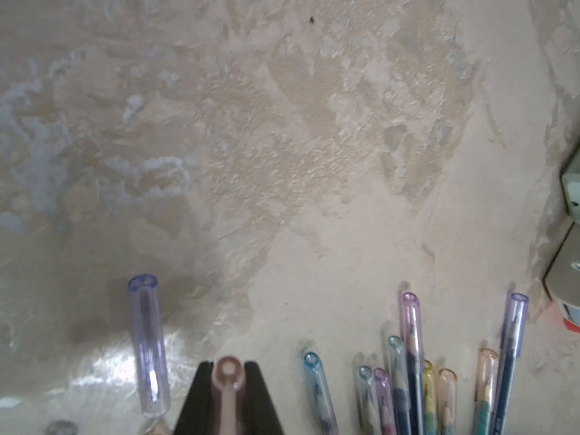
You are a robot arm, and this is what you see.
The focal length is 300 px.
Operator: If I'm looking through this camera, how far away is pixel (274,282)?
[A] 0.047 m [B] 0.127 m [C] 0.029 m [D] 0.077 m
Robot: B
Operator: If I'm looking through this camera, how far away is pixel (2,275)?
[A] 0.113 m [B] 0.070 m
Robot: B
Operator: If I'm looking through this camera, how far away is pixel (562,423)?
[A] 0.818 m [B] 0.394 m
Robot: B
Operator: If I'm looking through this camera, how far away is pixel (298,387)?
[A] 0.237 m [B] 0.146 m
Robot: B
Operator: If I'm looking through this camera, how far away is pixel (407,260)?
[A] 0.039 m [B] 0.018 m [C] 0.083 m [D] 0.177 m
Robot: D
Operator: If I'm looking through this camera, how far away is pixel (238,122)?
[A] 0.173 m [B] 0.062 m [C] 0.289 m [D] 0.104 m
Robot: D
